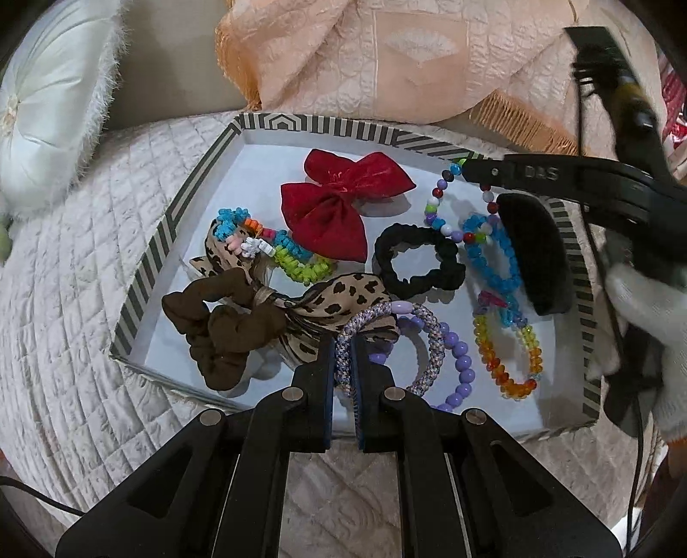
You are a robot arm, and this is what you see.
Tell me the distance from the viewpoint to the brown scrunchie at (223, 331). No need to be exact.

109 millimetres

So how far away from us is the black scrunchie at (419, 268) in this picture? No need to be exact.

179 millimetres

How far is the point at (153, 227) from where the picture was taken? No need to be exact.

185 millimetres

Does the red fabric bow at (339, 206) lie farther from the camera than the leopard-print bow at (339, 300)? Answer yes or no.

yes

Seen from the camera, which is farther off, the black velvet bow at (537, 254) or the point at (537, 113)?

the point at (537, 113)

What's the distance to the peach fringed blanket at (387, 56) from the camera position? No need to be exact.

200 millimetres

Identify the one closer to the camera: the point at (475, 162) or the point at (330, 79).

the point at (475, 162)

